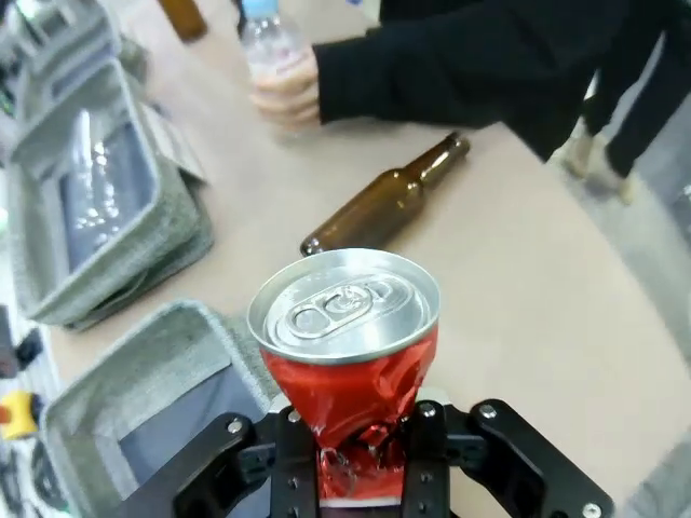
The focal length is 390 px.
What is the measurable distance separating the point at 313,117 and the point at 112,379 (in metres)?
0.325

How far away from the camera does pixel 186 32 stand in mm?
521

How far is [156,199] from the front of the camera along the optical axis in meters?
0.308

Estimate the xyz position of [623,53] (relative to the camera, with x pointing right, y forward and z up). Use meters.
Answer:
(0.792, 0.799, 0.608)

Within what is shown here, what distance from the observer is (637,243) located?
1182mm

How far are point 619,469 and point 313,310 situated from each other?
0.356m

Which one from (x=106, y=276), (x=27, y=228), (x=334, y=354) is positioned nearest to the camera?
(x=334, y=354)

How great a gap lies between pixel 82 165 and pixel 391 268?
53.0 cm

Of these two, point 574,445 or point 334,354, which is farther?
point 574,445

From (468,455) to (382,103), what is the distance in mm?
348

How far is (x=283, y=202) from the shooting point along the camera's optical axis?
405mm

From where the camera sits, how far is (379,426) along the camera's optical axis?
107 millimetres

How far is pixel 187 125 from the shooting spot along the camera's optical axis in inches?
18.55

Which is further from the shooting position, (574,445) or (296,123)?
(296,123)

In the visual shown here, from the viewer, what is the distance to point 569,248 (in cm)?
34.6

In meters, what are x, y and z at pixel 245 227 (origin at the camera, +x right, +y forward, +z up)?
(-0.106, 0.401, 0.041)

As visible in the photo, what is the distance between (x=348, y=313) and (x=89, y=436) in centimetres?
37.3

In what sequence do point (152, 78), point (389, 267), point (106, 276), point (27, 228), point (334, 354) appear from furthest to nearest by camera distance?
point (152, 78)
point (27, 228)
point (106, 276)
point (389, 267)
point (334, 354)

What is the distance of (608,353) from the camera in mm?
306

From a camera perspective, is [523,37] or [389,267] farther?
[523,37]

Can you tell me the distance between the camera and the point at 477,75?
0.343m

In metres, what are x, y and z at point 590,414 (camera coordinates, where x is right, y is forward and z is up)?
(0.222, 0.291, -0.136)

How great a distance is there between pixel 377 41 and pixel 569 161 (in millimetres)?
1281
